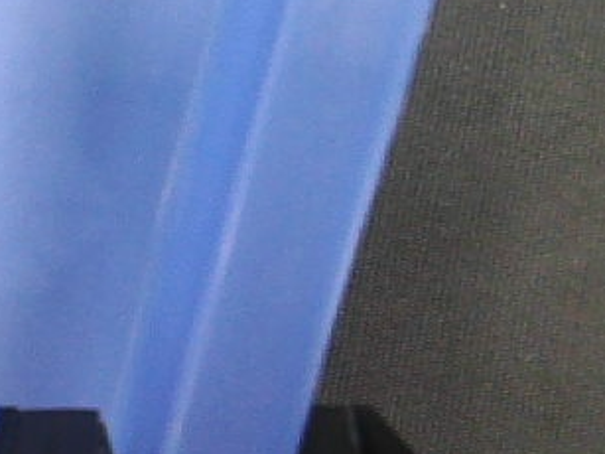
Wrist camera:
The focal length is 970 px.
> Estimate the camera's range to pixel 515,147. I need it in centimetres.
31 centimetres.
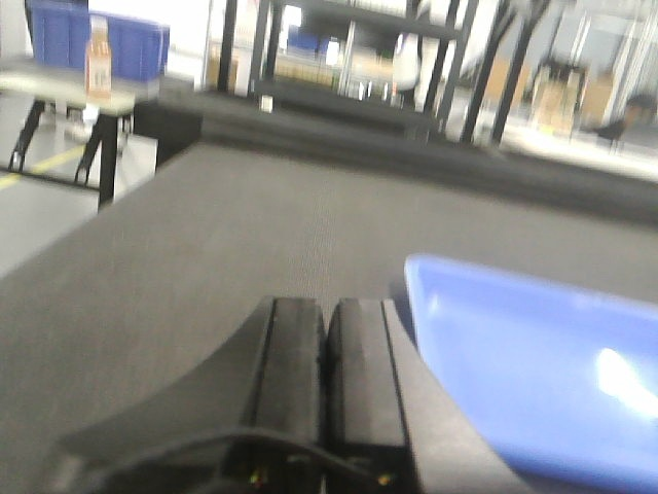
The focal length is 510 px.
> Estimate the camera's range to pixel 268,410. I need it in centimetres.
8 centimetres.
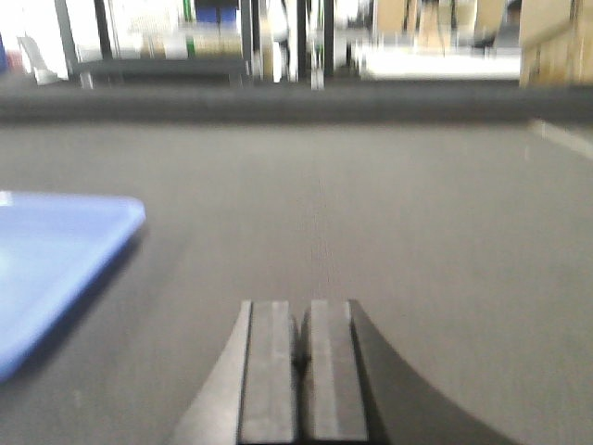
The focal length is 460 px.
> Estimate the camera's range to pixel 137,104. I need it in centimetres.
96 centimetres.
